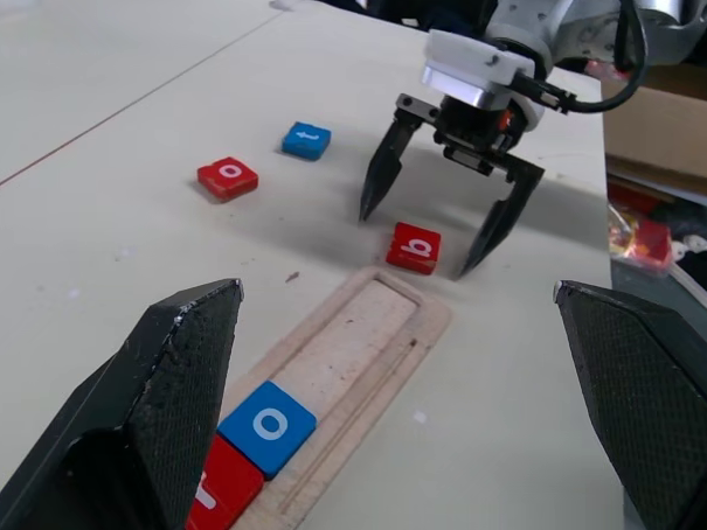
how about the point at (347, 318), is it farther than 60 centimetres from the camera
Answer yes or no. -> no
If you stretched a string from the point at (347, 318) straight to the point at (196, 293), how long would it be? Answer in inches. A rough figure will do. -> About 6 inches, straight-line.
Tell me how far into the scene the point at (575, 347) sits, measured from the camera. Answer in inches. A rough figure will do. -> Somewhere near 4 inches.
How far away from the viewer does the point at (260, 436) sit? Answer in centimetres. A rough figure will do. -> It's roughly 19 centimetres from the lens.
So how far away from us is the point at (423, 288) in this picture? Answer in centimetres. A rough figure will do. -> 27 centimetres, roughly.
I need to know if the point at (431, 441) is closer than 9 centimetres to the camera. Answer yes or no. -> no
